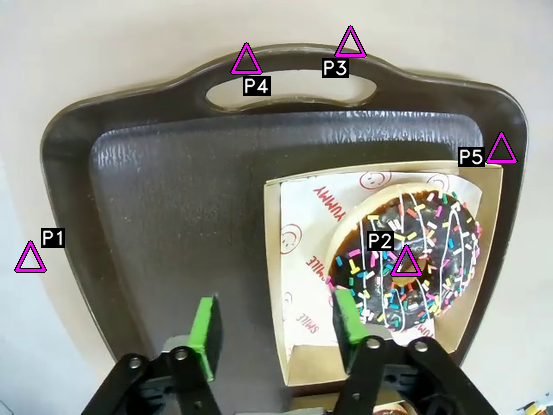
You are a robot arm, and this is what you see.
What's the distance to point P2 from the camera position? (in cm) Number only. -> 15.1
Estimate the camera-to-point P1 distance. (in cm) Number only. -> 19.8
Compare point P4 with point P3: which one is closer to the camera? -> point P4
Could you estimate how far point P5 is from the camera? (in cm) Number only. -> 15.7
